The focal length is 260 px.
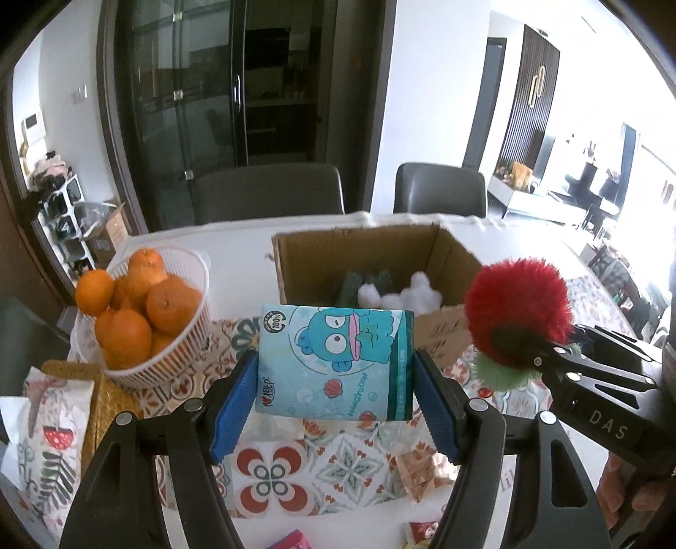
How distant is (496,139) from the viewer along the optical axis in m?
2.10

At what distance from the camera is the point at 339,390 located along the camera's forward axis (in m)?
0.10

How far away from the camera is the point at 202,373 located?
0.32 meters

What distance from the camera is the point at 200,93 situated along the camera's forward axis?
94.3 cm

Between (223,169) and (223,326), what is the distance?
4.179ft

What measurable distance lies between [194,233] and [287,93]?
110.19 inches

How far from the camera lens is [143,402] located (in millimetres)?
269

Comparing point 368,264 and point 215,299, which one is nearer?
point 368,264

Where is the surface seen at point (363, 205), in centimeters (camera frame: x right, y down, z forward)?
(17.8, -50.3, 154.6)

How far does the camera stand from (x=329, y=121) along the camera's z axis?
52.31 inches

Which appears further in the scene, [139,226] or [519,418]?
[139,226]

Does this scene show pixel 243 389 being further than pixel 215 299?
No

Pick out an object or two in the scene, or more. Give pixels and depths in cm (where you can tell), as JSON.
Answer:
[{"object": "patterned bag", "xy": [51, 439]}, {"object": "open cardboard box", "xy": [304, 262], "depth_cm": 32.8}, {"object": "plush", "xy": [520, 308], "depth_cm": 11.4}, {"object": "blue cartoon tissue pack", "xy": [336, 363], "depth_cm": 10.6}]

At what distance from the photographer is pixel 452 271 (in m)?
0.33

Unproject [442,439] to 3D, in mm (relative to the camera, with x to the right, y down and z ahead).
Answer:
(36, 50, 70)

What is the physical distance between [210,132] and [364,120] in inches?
34.55

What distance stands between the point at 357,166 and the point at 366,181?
194 mm

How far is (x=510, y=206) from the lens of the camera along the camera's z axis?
2133 millimetres
